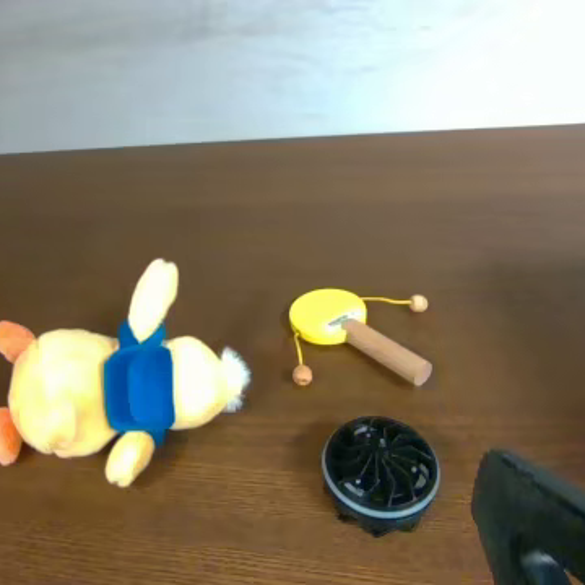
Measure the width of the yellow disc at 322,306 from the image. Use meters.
0.049 m
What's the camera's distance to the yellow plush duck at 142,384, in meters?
0.262 m
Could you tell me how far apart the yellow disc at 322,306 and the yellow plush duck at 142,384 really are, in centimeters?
14.0 cm
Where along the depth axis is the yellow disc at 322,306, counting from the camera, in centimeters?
34.7 cm
